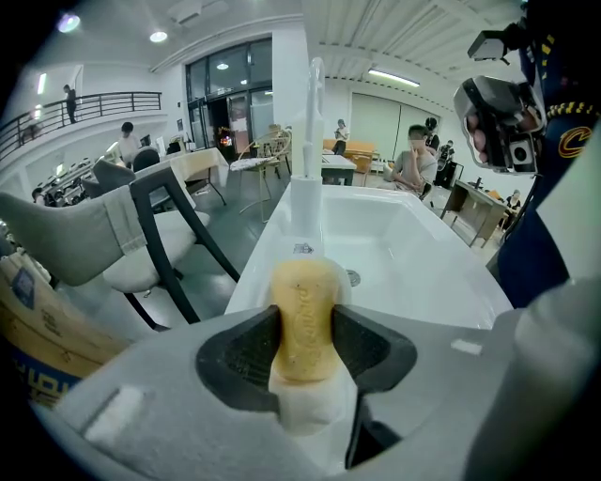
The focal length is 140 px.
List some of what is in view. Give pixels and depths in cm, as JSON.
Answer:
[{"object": "soap", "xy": [305, 323], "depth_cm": 9.5}]

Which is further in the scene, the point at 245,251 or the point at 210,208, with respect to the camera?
the point at 210,208

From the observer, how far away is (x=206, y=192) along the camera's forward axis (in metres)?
1.910

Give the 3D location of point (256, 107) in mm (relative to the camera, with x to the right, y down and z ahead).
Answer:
(-1393, -3922, 3309)

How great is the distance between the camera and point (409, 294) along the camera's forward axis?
31.0 centimetres

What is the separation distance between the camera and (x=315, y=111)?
0.178m

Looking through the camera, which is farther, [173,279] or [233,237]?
[233,237]

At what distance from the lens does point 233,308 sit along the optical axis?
5.30 inches

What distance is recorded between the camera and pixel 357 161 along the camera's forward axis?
3126 mm

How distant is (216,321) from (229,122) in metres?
5.524

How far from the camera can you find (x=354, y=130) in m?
3.610

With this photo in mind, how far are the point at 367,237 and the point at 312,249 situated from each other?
0.319 m

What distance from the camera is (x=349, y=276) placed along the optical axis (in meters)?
0.389

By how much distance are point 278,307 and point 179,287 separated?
34.4 centimetres

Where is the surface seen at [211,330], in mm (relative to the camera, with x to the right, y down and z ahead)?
(-49, 51, 60)

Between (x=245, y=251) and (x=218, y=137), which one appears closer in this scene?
(x=245, y=251)

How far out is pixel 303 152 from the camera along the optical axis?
218 millimetres

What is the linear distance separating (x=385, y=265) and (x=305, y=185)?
1.178ft
